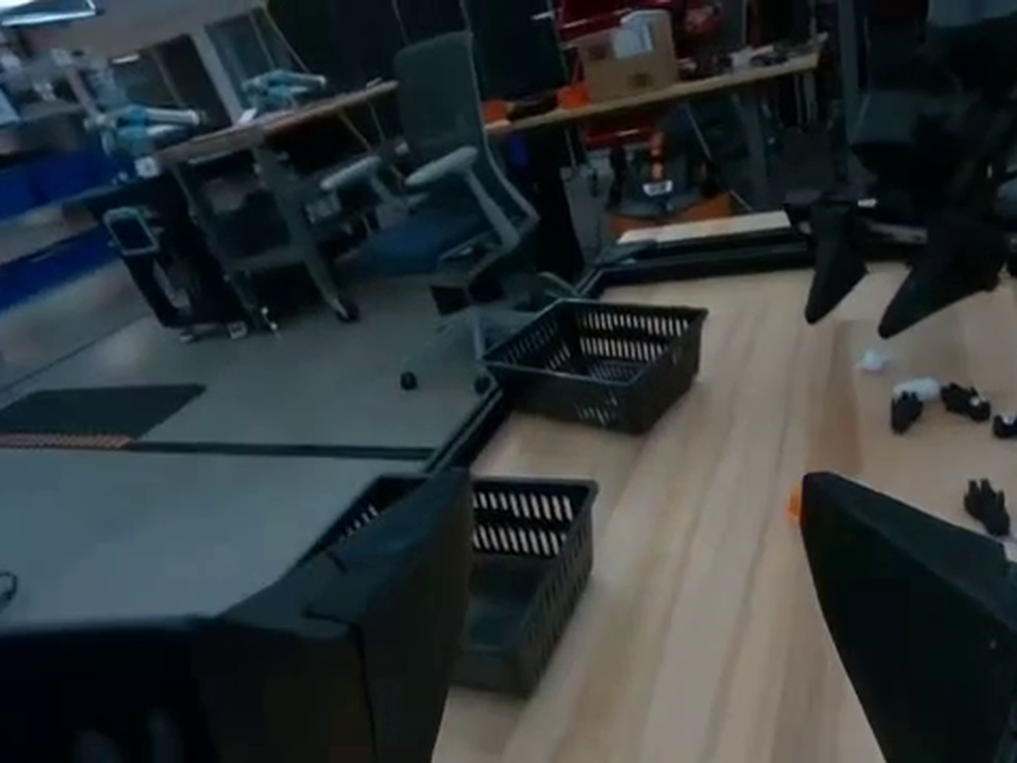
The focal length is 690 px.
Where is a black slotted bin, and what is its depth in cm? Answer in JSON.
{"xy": [568, 382], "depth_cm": 49.1}
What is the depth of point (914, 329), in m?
0.525
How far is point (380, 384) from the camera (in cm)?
277.2
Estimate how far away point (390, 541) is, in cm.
7.7
